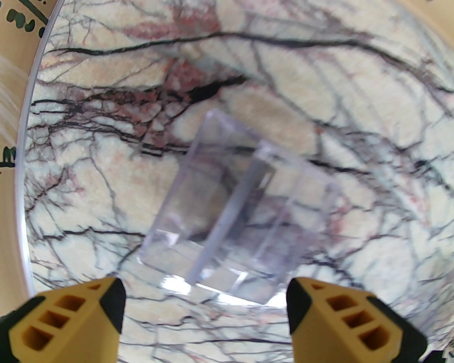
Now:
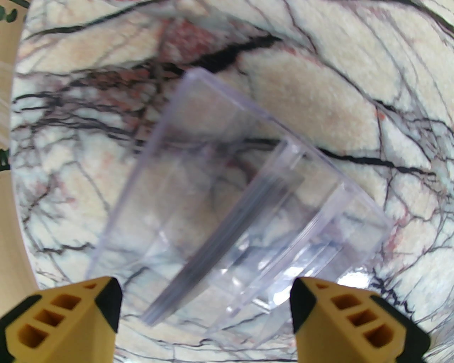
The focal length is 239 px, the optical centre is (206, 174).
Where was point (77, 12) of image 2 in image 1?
[100, 39]
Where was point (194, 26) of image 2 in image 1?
[191, 65]
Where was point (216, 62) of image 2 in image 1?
[204, 92]
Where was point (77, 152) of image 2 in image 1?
[92, 150]
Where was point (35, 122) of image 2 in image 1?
[54, 124]
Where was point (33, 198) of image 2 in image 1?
[42, 188]
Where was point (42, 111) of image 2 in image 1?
[62, 115]
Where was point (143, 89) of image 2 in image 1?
[151, 107]
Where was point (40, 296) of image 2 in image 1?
on the gripper
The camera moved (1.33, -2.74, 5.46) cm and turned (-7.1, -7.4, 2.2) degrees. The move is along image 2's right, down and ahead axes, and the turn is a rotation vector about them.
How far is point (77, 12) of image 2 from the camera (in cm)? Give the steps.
Same point in image 1: (100, 39)
Lens distortion: too large to triangulate
Depth: about 12.5 cm
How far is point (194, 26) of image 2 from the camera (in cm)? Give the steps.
Same point in image 1: (191, 65)
Lens distortion: too large to triangulate
Depth: about 11.5 cm
